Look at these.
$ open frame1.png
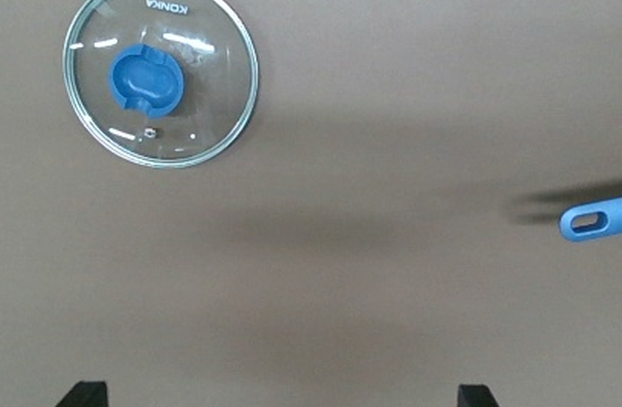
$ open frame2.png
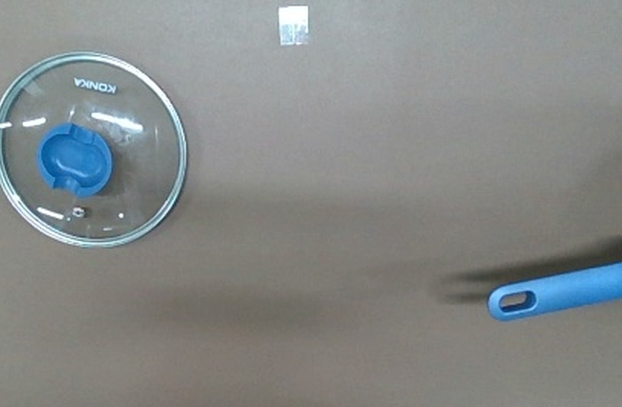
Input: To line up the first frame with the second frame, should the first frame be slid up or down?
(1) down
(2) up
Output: 1
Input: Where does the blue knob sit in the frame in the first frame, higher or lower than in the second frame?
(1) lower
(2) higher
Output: 2
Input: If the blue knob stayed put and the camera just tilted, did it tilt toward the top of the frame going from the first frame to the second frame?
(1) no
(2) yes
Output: 2
